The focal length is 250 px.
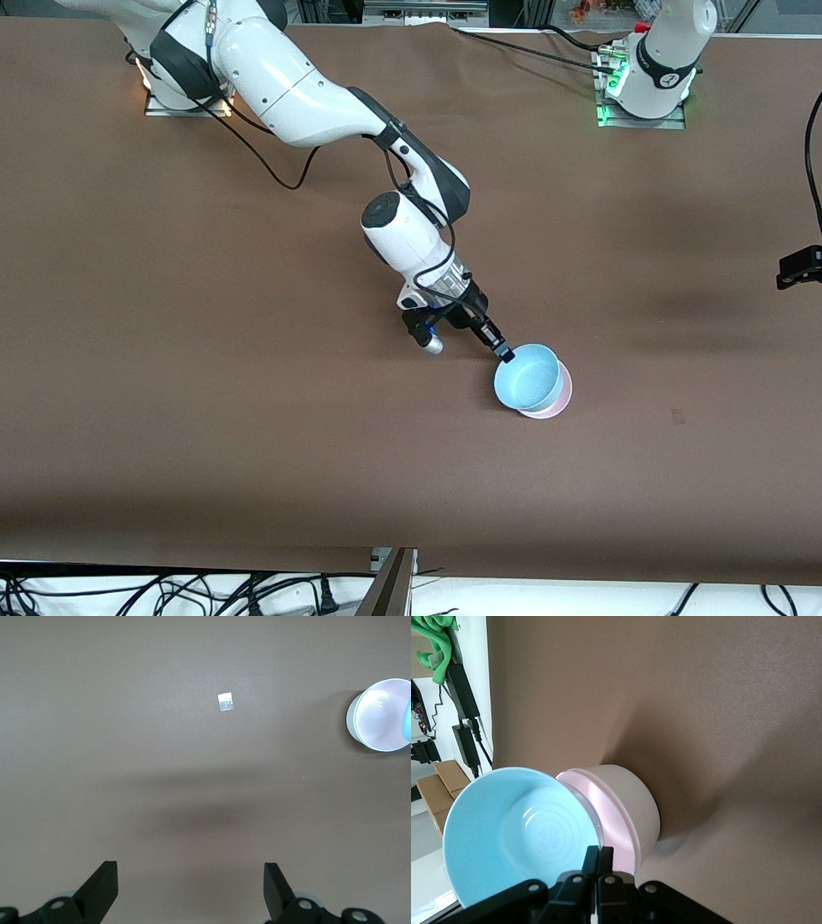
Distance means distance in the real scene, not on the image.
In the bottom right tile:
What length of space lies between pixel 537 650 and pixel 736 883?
327 mm

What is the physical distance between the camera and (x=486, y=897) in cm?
18.2

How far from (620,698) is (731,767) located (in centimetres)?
11.5

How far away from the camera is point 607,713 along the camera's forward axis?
0.823 ft

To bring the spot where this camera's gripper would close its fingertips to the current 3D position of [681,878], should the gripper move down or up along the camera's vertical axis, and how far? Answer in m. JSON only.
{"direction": "down", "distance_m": 0.052}

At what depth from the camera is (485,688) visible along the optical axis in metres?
0.47

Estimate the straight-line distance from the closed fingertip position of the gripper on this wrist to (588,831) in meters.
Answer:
0.04

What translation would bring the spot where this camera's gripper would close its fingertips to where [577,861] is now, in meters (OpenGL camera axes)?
(-0.023, -0.015, -0.042)

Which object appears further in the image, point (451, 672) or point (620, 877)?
point (451, 672)

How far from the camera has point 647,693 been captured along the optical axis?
208mm

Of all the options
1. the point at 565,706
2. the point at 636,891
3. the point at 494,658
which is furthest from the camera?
the point at 494,658

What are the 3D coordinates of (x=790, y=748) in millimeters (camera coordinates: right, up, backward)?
(103, 13, -147)

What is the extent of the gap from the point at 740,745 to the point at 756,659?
0.05 meters

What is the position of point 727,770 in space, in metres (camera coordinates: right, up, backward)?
(0.080, 0.000, -0.181)

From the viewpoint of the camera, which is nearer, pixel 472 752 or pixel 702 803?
pixel 702 803

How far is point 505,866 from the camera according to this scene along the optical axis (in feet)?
0.67

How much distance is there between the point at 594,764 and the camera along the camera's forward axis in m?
0.30

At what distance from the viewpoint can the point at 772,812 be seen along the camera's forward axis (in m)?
0.17

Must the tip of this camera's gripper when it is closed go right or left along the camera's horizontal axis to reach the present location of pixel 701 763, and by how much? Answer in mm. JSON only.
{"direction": "right", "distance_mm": 76}

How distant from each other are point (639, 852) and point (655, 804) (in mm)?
55

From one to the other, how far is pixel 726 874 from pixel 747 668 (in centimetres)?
16.5

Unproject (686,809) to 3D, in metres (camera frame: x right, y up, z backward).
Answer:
(0.060, -0.034, -0.220)

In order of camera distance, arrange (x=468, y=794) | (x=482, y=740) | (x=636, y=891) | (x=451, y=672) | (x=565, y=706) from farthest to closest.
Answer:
(x=482, y=740)
(x=451, y=672)
(x=565, y=706)
(x=468, y=794)
(x=636, y=891)

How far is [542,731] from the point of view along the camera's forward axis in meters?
0.36

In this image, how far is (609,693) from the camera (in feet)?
0.79

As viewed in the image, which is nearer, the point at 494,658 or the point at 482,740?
the point at 494,658

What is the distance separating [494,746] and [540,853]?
0.41 m
